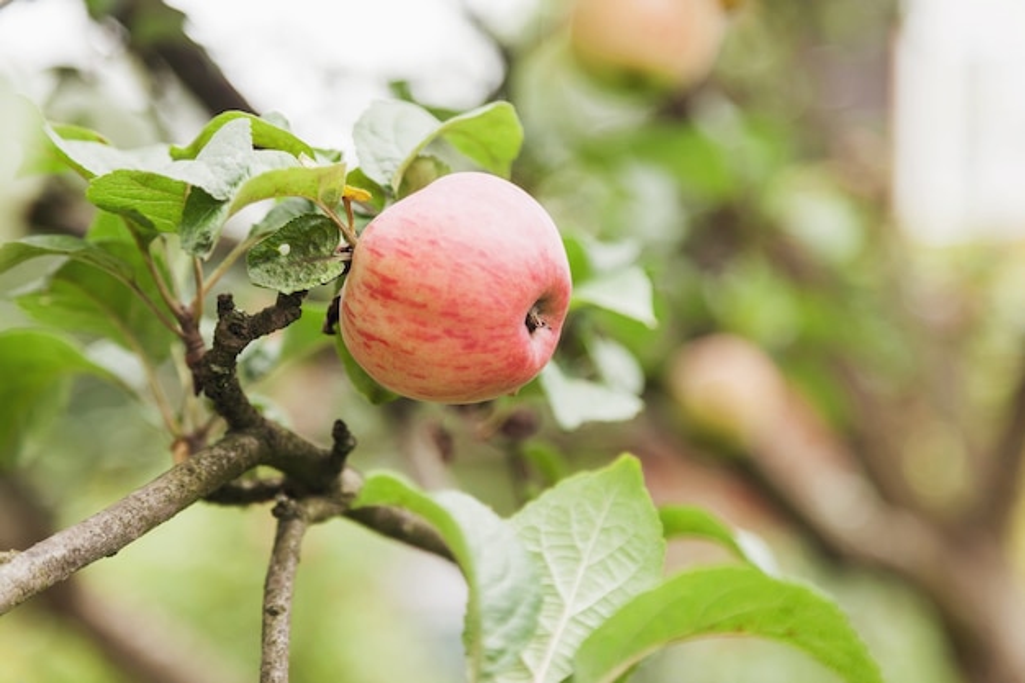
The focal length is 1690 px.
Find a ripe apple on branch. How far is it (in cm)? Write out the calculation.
Location: (457, 292)
Edge pixels: (372, 377), (541, 207)
Apparent span = √((541 - 372)² + (377 - 207)²) = 240 px
True span ≈ 6.8 cm
Distance from the camera = focal length · true span / apparent span = 1690 · 6.8 / 240 = 47.9 cm
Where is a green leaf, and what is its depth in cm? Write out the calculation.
Location: (423, 128)
Edge pixels: (356, 143), (521, 133)
Apparent span = √((521 - 356)² + (143 - 133)²) = 165 px
True span ≈ 5.1 cm
Distance from the camera = focal length · true span / apparent span = 1690 · 5.1 / 165 = 52.2 cm
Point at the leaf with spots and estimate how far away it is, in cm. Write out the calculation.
Location: (297, 256)
Edge pixels: (249, 275), (339, 238)
Apparent span = √((339 - 249)² + (275 - 238)²) = 97 px
True span ≈ 2.7 cm
Distance from the camera = focal length · true span / apparent span = 1690 · 2.7 / 97 = 47.0 cm
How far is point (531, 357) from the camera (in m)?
0.492
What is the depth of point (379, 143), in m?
0.509
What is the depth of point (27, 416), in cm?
65.7
